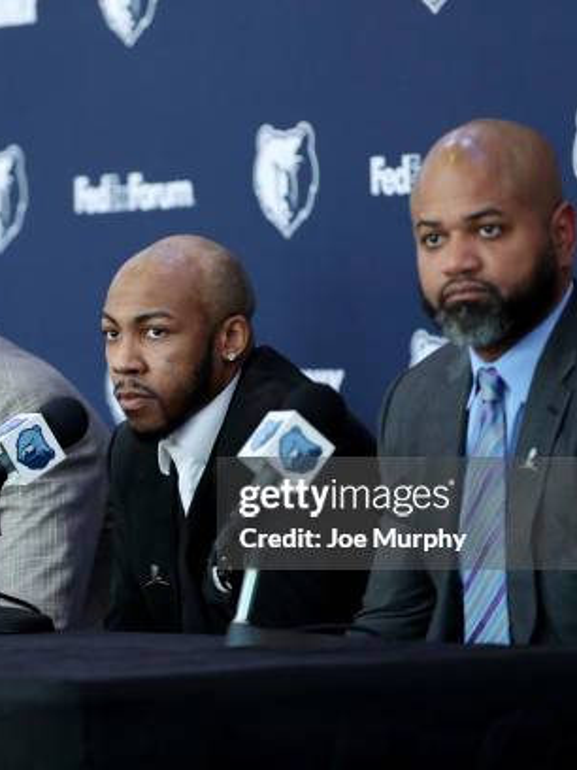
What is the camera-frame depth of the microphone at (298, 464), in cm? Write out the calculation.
Edge pixels: (326, 436), (231, 630)
Physical size parallel to the image plane ≈ 25.4 cm
Apparent size = √((326 - 231)² + (630 - 436)²) = 216 px
Focal length ≈ 4590 px
Distance = focal length · physical size / apparent size = 4590 · 25.4 / 216 = 539.8 cm
